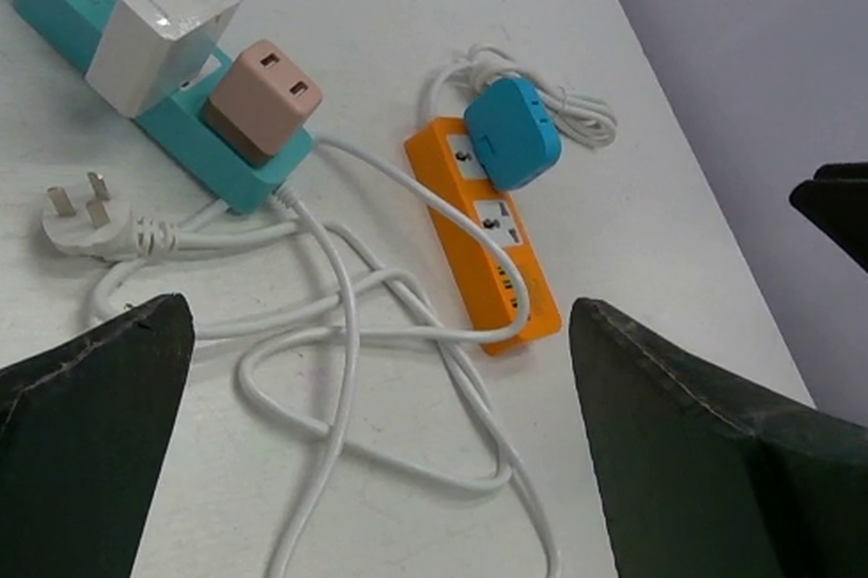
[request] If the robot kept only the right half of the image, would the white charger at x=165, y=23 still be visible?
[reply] No
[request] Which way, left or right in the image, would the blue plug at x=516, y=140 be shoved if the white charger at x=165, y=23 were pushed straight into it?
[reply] Right
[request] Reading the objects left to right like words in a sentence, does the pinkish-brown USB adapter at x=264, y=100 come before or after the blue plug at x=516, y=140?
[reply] Before
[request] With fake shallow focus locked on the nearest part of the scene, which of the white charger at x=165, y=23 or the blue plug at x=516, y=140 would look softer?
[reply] The blue plug
